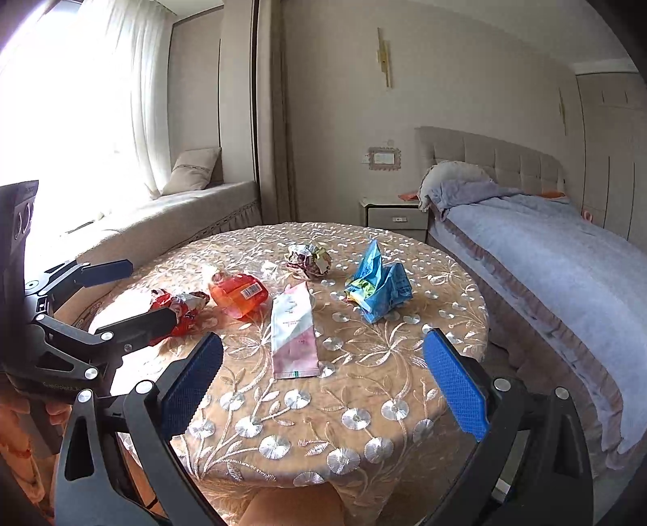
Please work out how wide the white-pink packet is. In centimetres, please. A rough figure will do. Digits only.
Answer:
5
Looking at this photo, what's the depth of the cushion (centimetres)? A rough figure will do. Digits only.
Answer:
138
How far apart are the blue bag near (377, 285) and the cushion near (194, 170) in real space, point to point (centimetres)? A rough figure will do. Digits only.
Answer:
154
